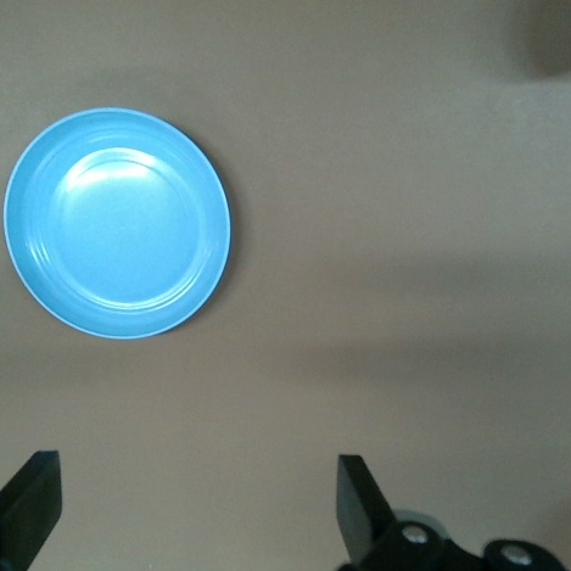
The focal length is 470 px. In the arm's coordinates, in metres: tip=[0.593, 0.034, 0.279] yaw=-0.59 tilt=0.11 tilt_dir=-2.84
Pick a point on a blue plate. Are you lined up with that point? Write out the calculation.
Blue plate: at (118, 222)
Spot straight below the gripper: (240, 297)
Gap right in the image ≈ -0.109 m
Gap up in the image ≈ 0.071 m
Image right, in the arm's axes = (cos(yaw), sin(yaw)) = (cos(-0.59), sin(-0.59)) = (0.831, -0.556)
Image up, in the arm's axes = (-sin(yaw), cos(yaw)) = (0.556, 0.831)
Move = gap right * image right + gap up * image up = -0.109 * (0.831, -0.556) + 0.071 * (0.556, 0.831) = (-0.051, 0.120) m
New position = tip + move = (0.593, 0.034) + (-0.051, 0.120) = (0.542, 0.154) m
Distance to move = sqrt((-0.051)^2 + 0.120^2) = 0.130 m
Lined up (within 0.02 m)? 0.130 >= 0.02, so no
